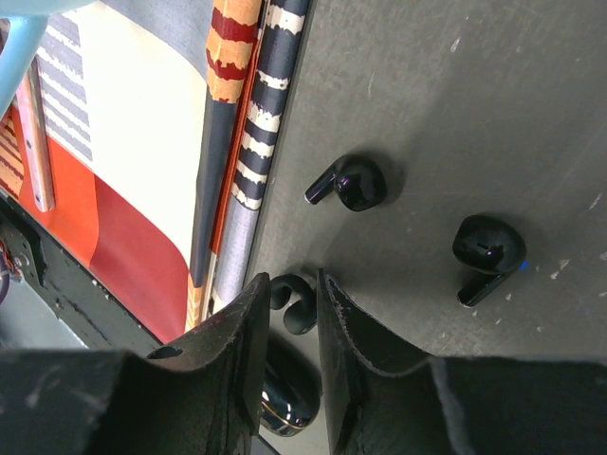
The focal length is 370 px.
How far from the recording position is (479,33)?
0.09 metres

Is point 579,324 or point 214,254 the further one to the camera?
point 214,254

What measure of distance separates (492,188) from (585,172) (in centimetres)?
2.0

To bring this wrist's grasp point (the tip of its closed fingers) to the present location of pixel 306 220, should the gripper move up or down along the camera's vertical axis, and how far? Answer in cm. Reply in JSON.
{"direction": "up", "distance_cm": 2.4}

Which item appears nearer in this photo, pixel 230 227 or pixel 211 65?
pixel 211 65

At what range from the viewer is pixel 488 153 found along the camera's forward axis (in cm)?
9.6

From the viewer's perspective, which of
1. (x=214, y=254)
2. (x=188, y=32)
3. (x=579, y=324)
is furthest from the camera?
(x=214, y=254)

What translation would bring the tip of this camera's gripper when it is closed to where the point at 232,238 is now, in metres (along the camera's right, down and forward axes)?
(-0.027, -0.017, 0.014)

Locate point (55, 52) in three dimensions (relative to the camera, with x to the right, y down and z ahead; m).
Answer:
(-0.126, -0.090, 0.186)

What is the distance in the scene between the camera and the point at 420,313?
13.0 cm

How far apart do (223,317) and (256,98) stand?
2.88 inches

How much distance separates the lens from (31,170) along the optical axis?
9.72 inches

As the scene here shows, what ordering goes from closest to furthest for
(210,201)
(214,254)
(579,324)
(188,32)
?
(579,324) → (188,32) → (210,201) → (214,254)

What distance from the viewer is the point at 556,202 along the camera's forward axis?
9.3cm

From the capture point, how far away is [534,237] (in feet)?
0.33

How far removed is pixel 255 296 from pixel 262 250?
0.166ft

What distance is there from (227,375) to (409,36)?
0.299 ft

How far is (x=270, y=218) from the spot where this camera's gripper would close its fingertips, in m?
0.03

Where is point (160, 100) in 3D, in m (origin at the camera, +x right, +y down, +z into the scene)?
(-0.060, -0.054, 0.155)

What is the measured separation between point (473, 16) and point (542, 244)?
6.0cm

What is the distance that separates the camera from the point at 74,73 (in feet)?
0.61

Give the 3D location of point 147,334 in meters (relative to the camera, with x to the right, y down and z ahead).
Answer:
(-0.119, 0.079, 0.282)

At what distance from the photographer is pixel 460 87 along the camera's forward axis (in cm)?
9.4

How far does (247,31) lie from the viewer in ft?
0.35

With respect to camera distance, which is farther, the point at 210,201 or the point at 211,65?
the point at 210,201

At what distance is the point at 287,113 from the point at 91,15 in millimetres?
107

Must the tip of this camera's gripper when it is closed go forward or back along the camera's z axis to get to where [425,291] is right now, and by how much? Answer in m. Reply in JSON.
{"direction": "back", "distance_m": 0.023}
